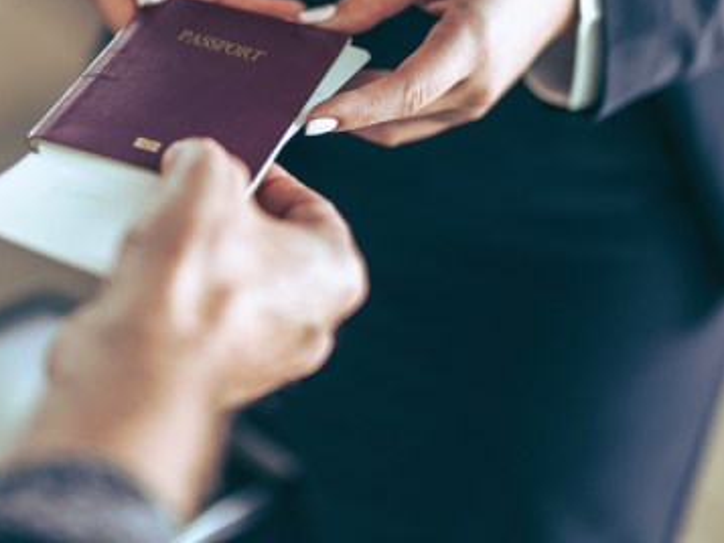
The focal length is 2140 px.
Question: distance camera the passport cover at [195, 86]
[a] 45.9 cm [b] 79.3 cm
Answer: [b]

